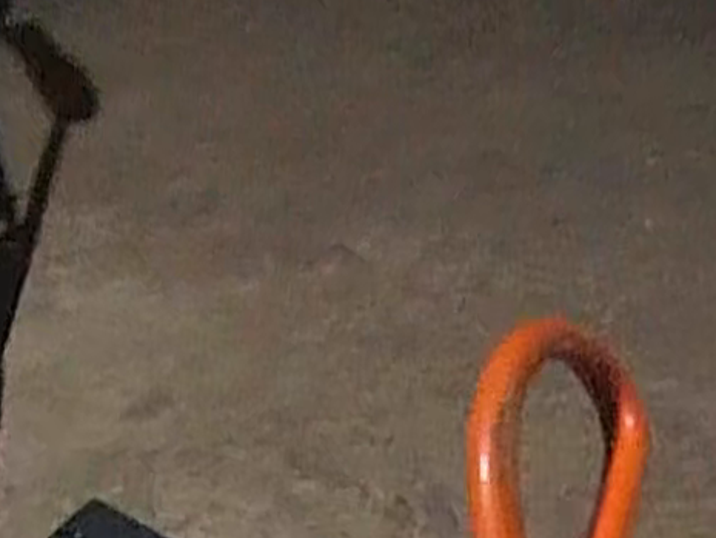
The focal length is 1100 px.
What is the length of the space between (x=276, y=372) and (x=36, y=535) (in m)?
0.32

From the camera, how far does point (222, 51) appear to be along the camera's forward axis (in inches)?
54.67

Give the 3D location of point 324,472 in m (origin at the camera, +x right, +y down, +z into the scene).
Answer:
(-0.035, 0.210, 1.131)

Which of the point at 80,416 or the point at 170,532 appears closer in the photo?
the point at 170,532

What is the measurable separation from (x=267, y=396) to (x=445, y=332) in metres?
0.26

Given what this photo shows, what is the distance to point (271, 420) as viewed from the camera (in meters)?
1.19

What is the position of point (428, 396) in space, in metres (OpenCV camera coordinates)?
(0.079, 0.143, 1.234)

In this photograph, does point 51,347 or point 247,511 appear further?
point 51,347

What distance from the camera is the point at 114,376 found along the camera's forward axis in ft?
4.00

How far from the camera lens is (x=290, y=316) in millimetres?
1259

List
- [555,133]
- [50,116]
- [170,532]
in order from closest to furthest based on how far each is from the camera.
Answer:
[170,532], [555,133], [50,116]

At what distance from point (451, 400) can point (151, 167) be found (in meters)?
0.54

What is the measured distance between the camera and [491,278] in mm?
1395

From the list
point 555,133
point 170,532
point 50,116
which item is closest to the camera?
point 170,532

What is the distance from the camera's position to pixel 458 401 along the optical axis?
4.050ft

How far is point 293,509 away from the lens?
3.568 feet

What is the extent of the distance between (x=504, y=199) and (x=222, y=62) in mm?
392

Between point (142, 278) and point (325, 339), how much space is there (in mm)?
229

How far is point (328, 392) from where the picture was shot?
120.9 cm

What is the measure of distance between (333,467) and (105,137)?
1.933 feet

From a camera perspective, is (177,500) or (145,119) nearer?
(177,500)

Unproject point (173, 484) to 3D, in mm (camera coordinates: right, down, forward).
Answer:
(-188, 219, 1099)

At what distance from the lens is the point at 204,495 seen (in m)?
1.09
